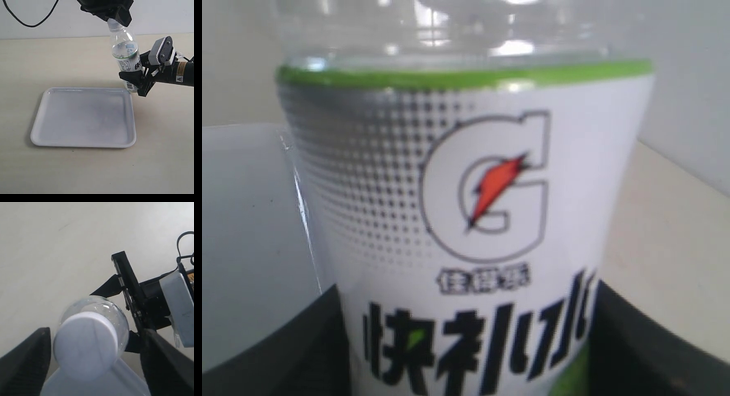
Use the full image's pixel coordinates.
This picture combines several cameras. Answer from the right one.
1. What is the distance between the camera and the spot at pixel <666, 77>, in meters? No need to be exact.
Around 0.36m.
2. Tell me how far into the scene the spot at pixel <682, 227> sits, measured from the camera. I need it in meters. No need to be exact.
I'd estimate 0.31m.
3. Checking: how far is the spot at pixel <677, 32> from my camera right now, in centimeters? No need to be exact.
The camera is 35cm from the spot at pixel <677, 32>.
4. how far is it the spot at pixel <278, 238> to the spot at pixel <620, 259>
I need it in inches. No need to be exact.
Roughly 8in in a straight line.
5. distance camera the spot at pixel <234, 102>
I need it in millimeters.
Its depth is about 345mm.
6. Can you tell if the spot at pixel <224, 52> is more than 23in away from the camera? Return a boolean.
False
